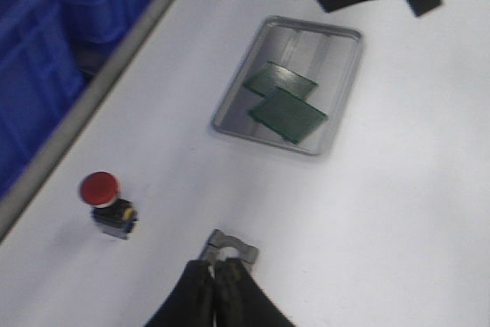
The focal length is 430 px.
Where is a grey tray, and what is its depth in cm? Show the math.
Location: (320, 52)
Endpoints: (240, 68), (347, 97)
Apparent size = √((347 − 240)² + (97 − 68)²) = 111 px
Real size ≈ 15.2 cm
Distance from the camera = focal length × real size ÷ apparent size = 430 × 15.2 ÷ 111 = 58.9 cm
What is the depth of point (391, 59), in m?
0.586
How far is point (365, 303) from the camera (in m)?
0.398
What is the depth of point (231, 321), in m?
0.090
